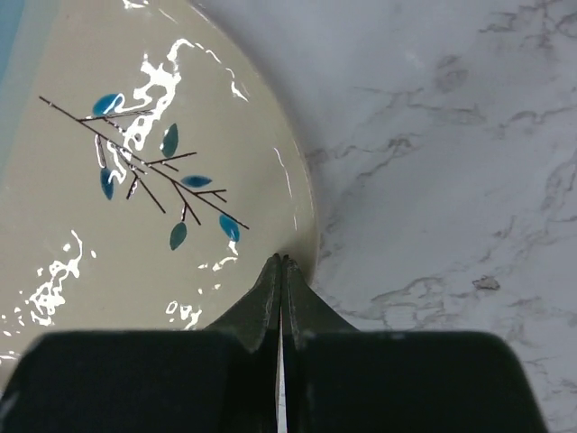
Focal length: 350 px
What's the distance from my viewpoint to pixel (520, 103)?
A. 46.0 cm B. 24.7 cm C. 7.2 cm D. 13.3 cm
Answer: D.
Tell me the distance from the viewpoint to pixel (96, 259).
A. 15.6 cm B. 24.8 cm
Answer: A.
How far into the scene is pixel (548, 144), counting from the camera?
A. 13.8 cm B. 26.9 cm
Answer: A.
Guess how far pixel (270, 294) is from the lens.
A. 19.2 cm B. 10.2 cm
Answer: B.
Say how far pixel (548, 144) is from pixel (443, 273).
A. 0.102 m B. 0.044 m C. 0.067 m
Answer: C.
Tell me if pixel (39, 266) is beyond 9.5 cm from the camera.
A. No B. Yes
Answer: B.
